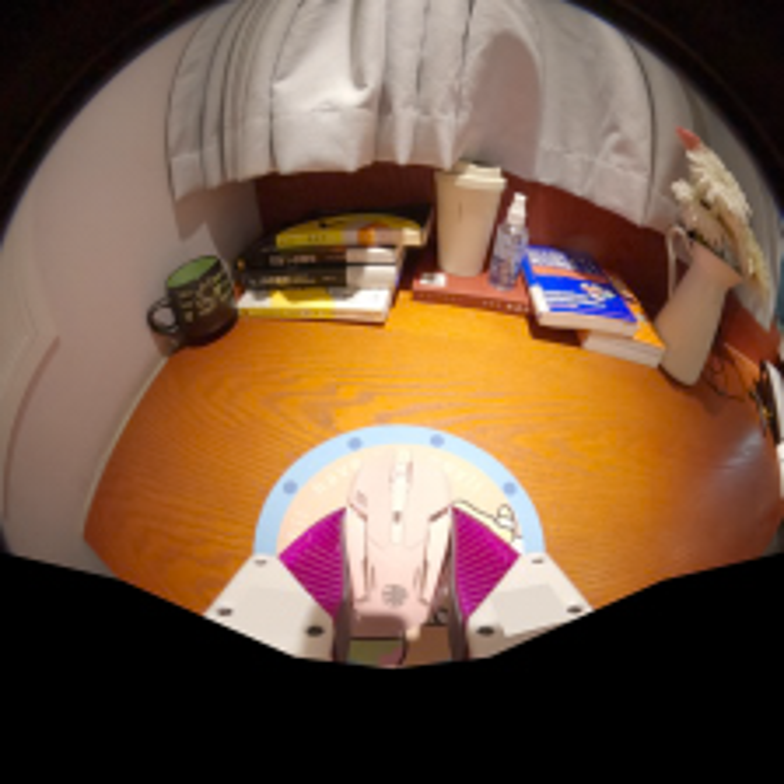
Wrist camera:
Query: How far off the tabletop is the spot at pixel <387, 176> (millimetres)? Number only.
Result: 145
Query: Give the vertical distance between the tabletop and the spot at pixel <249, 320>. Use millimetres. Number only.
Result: 0
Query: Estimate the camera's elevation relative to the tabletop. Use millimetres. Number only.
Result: 228
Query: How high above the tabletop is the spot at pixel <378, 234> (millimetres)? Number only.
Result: 90
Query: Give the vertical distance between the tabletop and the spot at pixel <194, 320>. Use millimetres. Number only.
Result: 46
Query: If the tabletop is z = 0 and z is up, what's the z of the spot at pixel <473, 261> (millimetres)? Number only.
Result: 50
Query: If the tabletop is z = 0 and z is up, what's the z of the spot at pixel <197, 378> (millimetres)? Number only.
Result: 0
